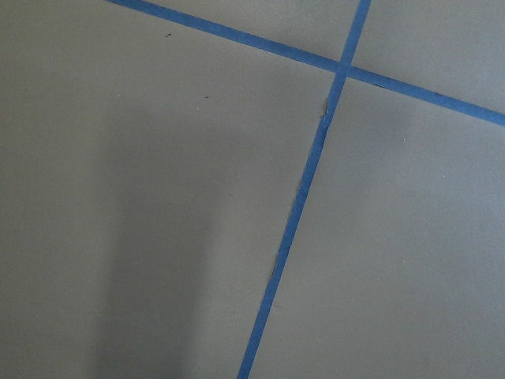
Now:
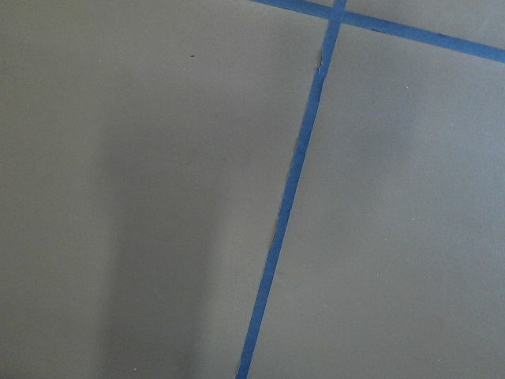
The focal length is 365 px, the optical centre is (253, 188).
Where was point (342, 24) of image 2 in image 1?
[347, 78]
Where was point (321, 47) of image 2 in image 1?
[327, 98]
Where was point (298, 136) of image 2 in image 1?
[301, 178]
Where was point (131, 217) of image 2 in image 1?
[137, 245]
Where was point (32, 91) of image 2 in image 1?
[51, 119]
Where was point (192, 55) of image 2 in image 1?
[207, 97]
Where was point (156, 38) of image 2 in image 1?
[173, 78]
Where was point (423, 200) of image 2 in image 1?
[414, 244]
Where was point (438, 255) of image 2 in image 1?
[425, 296]
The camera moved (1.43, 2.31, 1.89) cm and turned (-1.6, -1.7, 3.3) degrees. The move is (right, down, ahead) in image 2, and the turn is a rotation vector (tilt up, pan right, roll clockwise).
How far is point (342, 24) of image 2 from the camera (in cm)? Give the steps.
Match in image 1: (347, 78)
Lens distortion: small
Without the rotation = (347, 78) rotated by (1.6, 1.7, -3.3) degrees = (353, 60)
Parallax in y = 60 − 24 = 36 px
Pixels from centre = 60 − 188 = -128 px
Depth = (focal length × move down − pixels from centre × move ahead) ÷ parallax = (365 × 2.31 − (-128) × 1.89) ÷ 36 = (843.15 − (-241.92)) ÷ 36 = 1085.07 ÷ 36 = 30.1 cm
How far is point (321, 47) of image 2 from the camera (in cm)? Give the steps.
Match in image 1: (327, 98)
Lens distortion: small
Without the rotation = (327, 98) rotated by (1.6, 1.7, -3.3) degrees = (333, 82)
Parallax in y = 82 − 47 = 35 px
Pixels from centre = 82 − 188 = -106 px
Depth = (focal length × move down − pixels from centre × move ahead) ÷ parallax = (365 × 2.31 − (-106) × 1.89) ÷ 35 = (843.15 − (-200.34)) ÷ 35 = 1043.49 ÷ 35 = 29.8 cm
